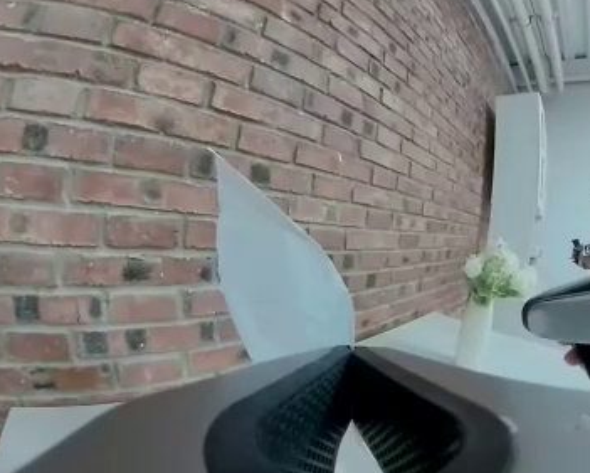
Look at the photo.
How far back from the lens is pixel (207, 372) (centimeters)? Tell me briefly. Depth: 46.0 centimeters.
Depth of pixel (510, 61) minus depth of pixel (402, 63) (centimeters)? Tell me briefly. 77.7 centimeters, approximately.
Say how far pixel (202, 133) is from pixel (207, 372). Give it in centimeters. Tell me briefly. Estimated: 42.7 centimeters.
distance from camera to pixel (478, 265) (centimeters)? Answer in a sentence. Its depth is about 44.4 centimeters.
Depth to pixel (202, 133), please. Give it in centimeters. Tell me briefly. 40.5 centimeters or so.
Where along the depth axis is pixel (521, 374), counting from the camera (centimeters)? Tell me briefly. About 43.1 centimeters from the camera.
